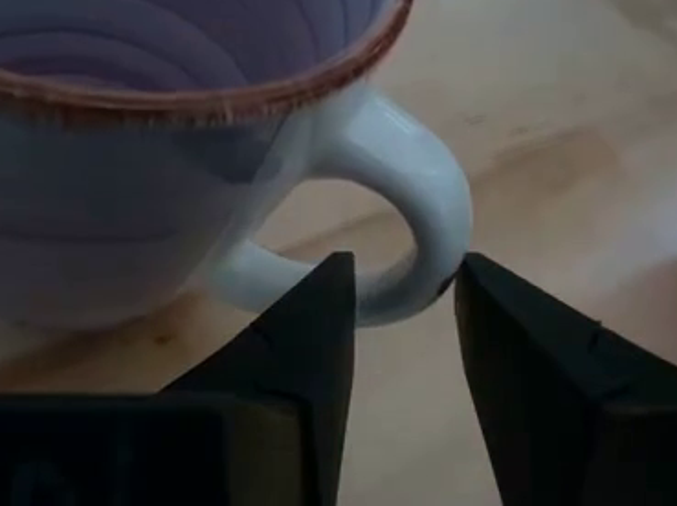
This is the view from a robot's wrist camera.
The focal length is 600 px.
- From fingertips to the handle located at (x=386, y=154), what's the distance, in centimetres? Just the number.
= 3.0
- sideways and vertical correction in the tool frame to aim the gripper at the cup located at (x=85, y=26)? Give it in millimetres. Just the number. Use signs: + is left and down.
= 70, -43
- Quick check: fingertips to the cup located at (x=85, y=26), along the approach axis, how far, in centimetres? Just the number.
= 3.7
